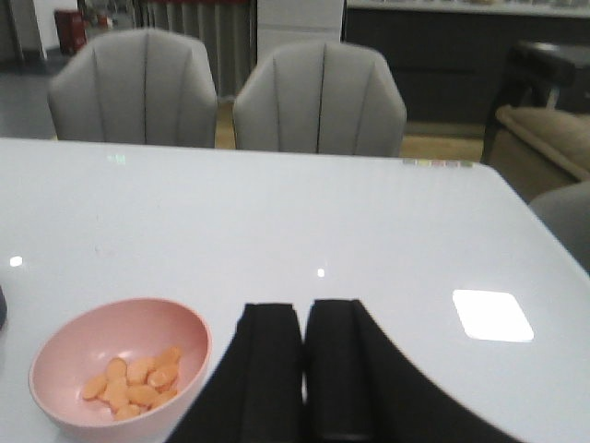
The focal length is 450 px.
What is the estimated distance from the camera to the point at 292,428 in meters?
0.077

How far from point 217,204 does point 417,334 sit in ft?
1.223

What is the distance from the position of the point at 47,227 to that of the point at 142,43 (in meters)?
0.882

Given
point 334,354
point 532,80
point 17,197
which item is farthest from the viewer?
point 532,80

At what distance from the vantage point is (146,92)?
1370 millimetres

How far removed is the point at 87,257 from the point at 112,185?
216 millimetres

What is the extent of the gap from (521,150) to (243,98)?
898mm

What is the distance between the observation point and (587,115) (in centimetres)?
157.6

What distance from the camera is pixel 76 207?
2.265 feet

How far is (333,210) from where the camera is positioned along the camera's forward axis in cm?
70.8

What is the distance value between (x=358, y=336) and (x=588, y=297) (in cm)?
56.0

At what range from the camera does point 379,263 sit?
588mm

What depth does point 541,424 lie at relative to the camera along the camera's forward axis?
38.7 cm

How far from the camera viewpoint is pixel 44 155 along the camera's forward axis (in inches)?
34.09

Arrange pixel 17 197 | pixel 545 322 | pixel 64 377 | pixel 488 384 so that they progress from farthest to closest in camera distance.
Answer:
pixel 17 197 > pixel 545 322 > pixel 488 384 > pixel 64 377

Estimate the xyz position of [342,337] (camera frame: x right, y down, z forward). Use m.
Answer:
(0.011, 0.029, 0.103)

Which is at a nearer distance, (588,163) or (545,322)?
(545,322)

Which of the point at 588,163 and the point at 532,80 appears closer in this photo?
the point at 588,163

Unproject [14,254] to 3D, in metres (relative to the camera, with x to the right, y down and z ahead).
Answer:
(-0.350, 0.055, 0.576)

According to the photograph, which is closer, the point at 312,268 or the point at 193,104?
the point at 312,268

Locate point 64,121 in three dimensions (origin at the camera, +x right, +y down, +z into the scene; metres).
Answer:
(-0.641, -0.252, 1.289)

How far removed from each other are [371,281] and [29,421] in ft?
1.209

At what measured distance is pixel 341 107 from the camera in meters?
1.298
